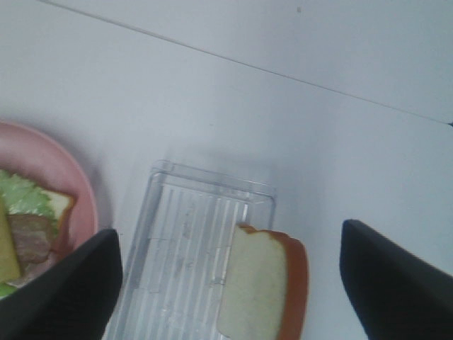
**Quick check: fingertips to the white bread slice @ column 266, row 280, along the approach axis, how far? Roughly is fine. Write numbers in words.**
fourteen centimetres

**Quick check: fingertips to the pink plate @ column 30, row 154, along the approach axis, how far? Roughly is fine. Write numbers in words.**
twenty-three centimetres

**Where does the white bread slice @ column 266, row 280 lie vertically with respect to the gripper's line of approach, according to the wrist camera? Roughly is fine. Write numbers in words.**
thirteen centimetres down

